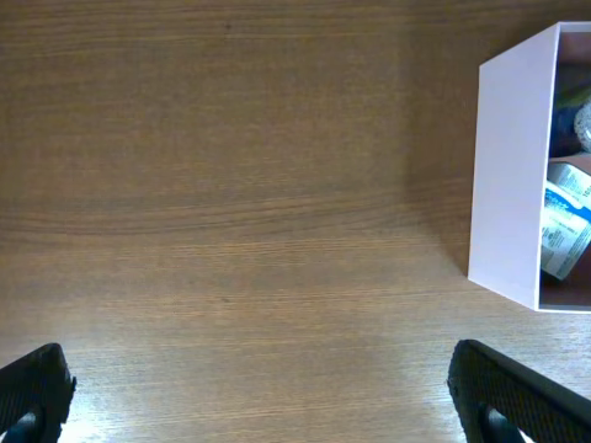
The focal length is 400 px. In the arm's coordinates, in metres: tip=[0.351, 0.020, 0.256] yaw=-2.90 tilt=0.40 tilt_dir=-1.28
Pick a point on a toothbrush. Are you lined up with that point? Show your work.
Toothbrush: pixel (557, 196)
Going straight down, the gripper lands at: (270, 241)
Gap right in the picture ≈ 0.237 m
Gap up in the picture ≈ 0.043 m
Picture right, in the arm's axes = (cos(yaw), sin(yaw)) = (cos(-2.90), sin(-2.90)) = (-0.971, -0.239)
Picture up, in the arm's axes = (-sin(yaw), cos(yaw)) = (0.239, -0.971)
Move = gap right × picture right + gap up × picture up = 0.237 × (-0.971, -0.239) + 0.043 × (0.239, -0.971) = (-0.220, -0.098) m
Goal = tip + move = (0.351, 0.020) + (-0.220, -0.098) = (0.131, -0.078) m
Distance to move = √((-0.220)² + (-0.098)²) = 0.241 m
Lined up (within 0.02 m)? 0.241 ≥ 0.02, so no
